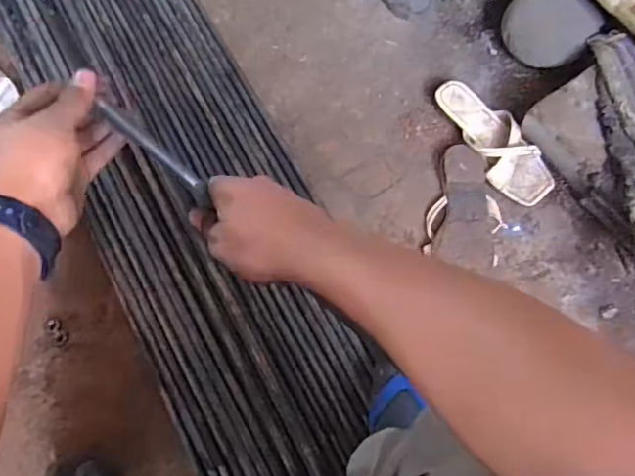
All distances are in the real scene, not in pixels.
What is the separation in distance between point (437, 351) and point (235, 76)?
30.08 inches

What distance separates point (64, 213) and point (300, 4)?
2.515 ft

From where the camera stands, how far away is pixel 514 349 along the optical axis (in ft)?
0.79

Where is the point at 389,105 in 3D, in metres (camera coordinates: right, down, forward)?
(0.123, -0.227, 0.909)

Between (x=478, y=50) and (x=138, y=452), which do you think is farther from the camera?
(x=478, y=50)

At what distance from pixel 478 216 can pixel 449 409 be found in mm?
604

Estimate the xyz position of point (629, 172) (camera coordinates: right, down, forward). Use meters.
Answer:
(0.445, -0.093, 0.745)

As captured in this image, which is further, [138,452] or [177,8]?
[177,8]

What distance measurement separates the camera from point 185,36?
0.95 meters

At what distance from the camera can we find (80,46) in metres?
0.92

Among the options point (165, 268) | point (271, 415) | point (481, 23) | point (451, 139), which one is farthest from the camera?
point (481, 23)

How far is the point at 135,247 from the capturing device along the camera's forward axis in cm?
79.3

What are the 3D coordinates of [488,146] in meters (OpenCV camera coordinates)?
(0.282, -0.152, 0.872)

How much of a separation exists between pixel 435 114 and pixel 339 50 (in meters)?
0.21

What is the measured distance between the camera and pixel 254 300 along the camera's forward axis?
0.77 m

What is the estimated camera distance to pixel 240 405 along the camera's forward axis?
708 millimetres

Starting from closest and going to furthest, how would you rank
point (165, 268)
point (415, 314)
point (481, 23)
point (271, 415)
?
point (415, 314)
point (271, 415)
point (165, 268)
point (481, 23)

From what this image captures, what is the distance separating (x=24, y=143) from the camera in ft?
1.17

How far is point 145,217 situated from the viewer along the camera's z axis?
794 millimetres

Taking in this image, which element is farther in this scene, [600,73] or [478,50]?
[478,50]

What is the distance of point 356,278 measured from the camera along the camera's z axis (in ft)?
1.05

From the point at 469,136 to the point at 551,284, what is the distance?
0.27 metres

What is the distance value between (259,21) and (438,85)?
35.0 centimetres
